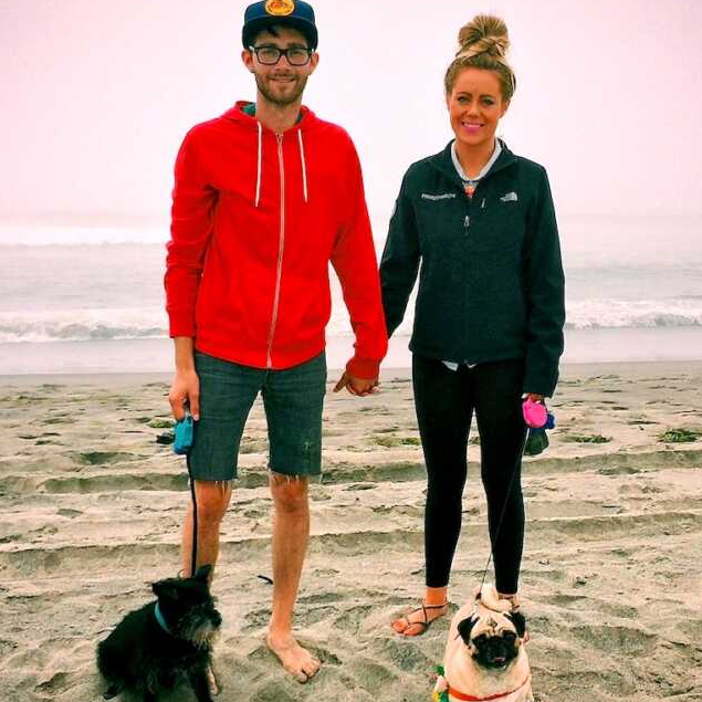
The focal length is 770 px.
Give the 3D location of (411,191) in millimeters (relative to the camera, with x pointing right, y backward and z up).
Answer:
(227, -2921, 593)

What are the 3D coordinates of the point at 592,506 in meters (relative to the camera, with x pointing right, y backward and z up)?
(1.35, -4.28, -0.87)

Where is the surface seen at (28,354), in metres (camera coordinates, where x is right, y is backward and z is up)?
(-4.41, -10.60, -0.05)

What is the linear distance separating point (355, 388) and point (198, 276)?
0.77 metres

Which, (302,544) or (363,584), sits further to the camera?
(363,584)

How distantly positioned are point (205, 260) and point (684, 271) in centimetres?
1784

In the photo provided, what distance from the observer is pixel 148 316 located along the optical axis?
505 inches

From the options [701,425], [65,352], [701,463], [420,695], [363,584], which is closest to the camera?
[420,695]

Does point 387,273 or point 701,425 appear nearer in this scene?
point 387,273

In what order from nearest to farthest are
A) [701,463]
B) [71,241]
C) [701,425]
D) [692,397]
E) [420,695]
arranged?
[420,695] < [701,463] < [701,425] < [692,397] < [71,241]

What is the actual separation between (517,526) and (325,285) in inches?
46.3

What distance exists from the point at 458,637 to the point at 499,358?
0.98m

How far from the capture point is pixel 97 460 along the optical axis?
16.7 feet

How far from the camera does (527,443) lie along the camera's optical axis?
109 inches

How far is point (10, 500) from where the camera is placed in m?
4.41

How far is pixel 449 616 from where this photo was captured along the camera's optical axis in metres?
3.12

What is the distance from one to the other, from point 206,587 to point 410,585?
1368mm

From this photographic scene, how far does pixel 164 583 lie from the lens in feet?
7.51

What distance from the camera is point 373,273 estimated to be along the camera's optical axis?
9.22 feet

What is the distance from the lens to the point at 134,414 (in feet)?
21.4

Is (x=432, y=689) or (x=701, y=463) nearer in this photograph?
(x=432, y=689)

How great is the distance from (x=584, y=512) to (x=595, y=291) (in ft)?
40.6

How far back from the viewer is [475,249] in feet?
9.11
